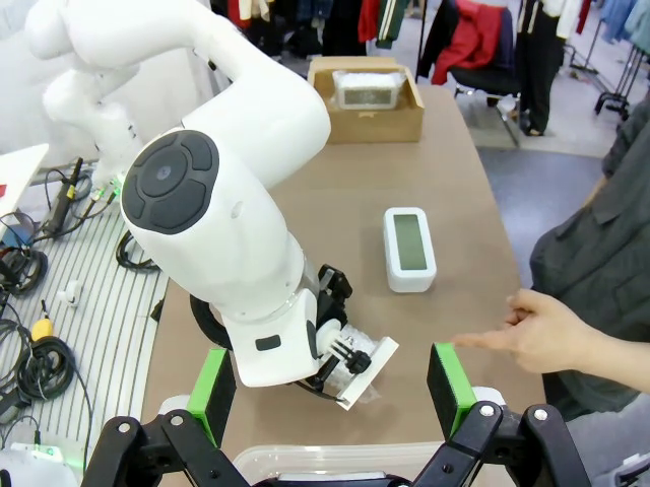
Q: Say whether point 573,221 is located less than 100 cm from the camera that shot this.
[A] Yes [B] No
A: A
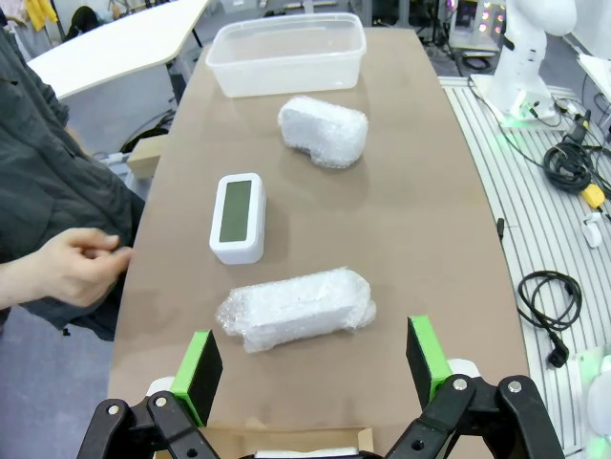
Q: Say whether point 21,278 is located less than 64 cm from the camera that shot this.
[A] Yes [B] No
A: A
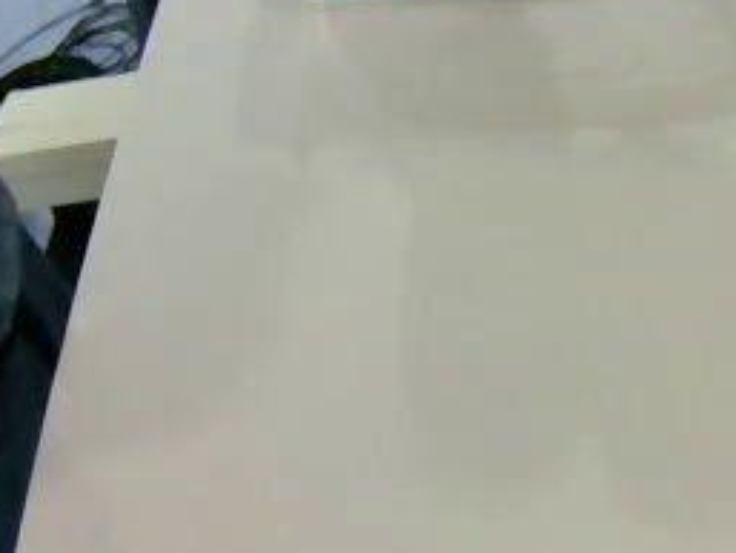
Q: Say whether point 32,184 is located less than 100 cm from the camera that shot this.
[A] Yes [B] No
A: B
